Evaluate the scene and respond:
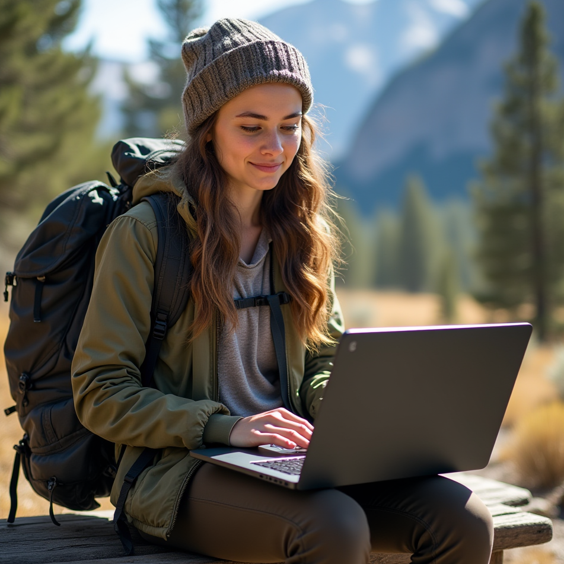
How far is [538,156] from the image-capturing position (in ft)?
53.8

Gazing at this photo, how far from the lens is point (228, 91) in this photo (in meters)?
2.14

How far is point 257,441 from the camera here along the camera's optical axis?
6.03 ft

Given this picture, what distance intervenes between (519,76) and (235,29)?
50.9 feet

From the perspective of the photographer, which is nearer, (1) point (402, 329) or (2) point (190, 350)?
(1) point (402, 329)

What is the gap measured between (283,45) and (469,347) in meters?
1.14

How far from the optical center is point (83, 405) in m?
1.95

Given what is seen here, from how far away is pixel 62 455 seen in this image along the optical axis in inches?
84.1

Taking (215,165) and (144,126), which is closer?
(215,165)

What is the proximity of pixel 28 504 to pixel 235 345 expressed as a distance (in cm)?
232

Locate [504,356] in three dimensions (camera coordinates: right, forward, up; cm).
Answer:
(58, 179, -19)

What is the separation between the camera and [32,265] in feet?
7.08

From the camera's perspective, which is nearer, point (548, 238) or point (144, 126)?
point (548, 238)

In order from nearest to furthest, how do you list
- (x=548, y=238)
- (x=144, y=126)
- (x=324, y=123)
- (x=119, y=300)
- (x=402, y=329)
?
(x=402, y=329) → (x=119, y=300) → (x=324, y=123) → (x=548, y=238) → (x=144, y=126)

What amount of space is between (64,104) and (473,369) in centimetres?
1400

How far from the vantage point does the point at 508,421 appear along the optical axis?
25.0 feet

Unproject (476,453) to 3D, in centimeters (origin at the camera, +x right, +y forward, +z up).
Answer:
(54, 190, -47)

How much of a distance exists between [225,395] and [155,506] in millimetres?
417

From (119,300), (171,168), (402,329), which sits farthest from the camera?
(171,168)

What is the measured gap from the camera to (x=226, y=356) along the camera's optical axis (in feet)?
7.06

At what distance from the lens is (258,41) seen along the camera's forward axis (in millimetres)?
2154

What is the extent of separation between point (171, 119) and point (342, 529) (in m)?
18.3

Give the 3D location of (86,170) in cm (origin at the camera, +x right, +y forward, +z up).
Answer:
(-432, 1506, 246)
